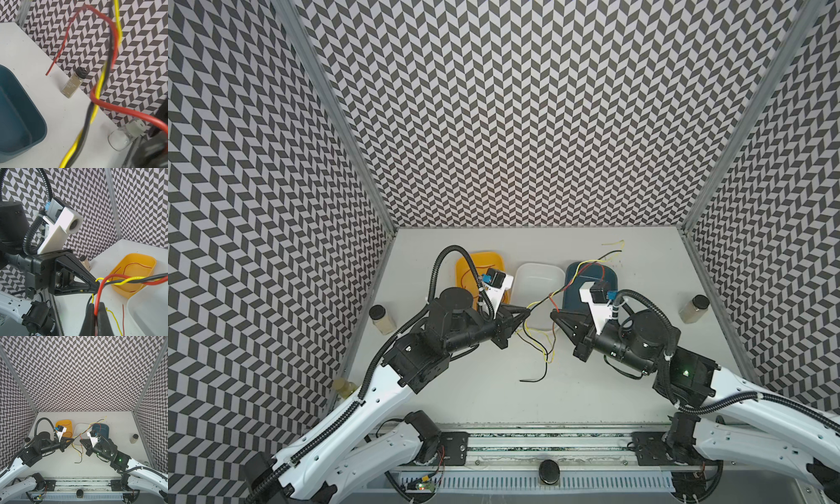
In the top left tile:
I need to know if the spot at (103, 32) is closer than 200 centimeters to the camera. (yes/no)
Yes
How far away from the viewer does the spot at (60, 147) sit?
50.6 centimeters
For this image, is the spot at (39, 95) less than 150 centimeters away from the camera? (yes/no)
Yes
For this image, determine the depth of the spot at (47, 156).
45.4 centimeters
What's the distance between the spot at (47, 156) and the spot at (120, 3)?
53.4 centimeters
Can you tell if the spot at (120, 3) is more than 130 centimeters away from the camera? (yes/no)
No
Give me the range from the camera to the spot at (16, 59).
68.1 centimeters
